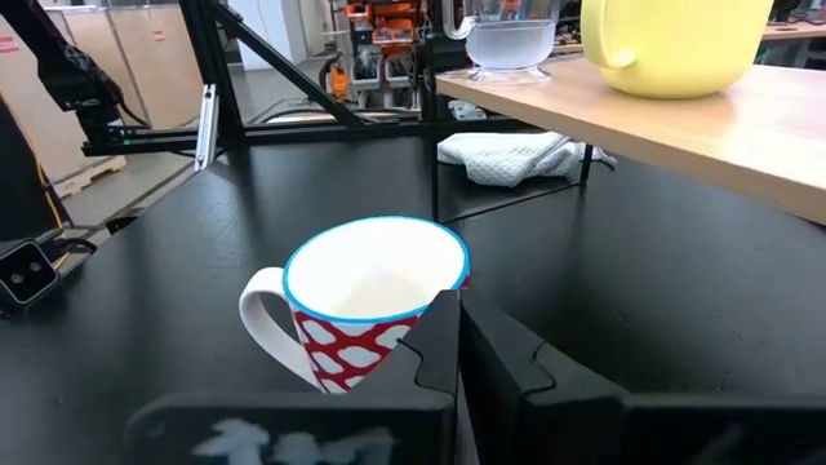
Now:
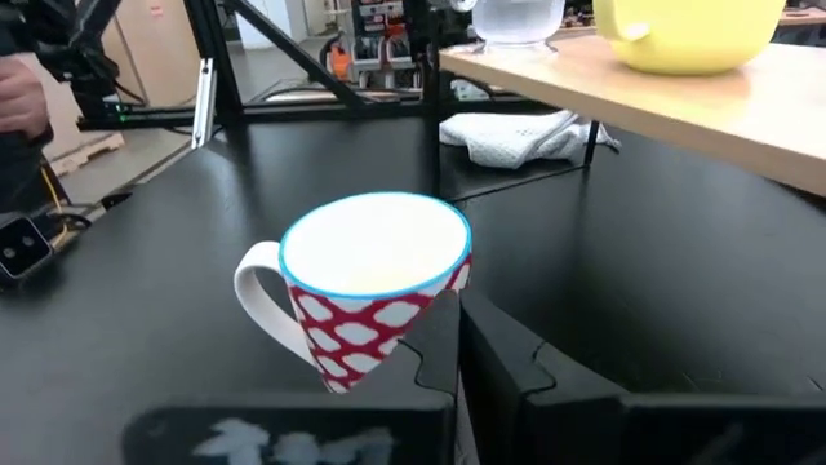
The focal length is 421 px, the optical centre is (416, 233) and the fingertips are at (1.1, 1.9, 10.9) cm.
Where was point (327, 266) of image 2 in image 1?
[329, 290]
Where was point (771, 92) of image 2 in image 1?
[756, 115]
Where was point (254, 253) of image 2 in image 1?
[259, 279]
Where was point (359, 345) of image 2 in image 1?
[361, 367]
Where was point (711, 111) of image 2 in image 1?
[699, 136]
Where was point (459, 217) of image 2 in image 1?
[457, 240]
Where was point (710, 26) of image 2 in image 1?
[693, 54]
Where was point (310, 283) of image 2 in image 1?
[314, 308]
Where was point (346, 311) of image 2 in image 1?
[349, 335]
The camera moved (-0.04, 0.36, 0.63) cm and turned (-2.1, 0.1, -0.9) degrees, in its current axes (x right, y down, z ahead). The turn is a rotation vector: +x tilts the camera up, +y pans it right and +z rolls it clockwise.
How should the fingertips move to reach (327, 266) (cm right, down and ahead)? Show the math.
In image 1: (329, 290)
Lens distortion: small
With the camera's turn undone = (329, 290) rotated by (2.1, -0.1, 0.9) degrees = (328, 273)
Disparity in y = 273 - 266 = 7 px, too small to triangulate
Depth by eye ≈ 17.9 cm
Right of the camera = (x - centre x) * depth / focal length = (327 - 416) * 17.9 / 421 = -3.8 cm
Down from the camera = (y - centre y) * depth / focal length = (266 - 233) * 17.9 / 421 = 1.4 cm
From the fingertips = (right, down, depth) - fingertips = (-3.8, 1.4, 17.9) - (1.1, 1.9, 10.9) = (-4.9, -0.5, 7.0) cm
Between the fingers? no
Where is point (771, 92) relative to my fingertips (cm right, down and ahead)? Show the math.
In image 1: (756, 115)
Lens distortion: small, but there's too little parallax to triangulate reliably
Depth by eye ≈ 19.7 cm
Right of the camera ≈ 16.8 cm
Down from the camera ≈ -6.7 cm
From the fingertips = (right, down, depth) - fingertips = (16.8, -6.7, 19.7) - (1.1, 1.9, 10.9) = (15.7, -8.6, 8.8) cm
Between the fingers? no
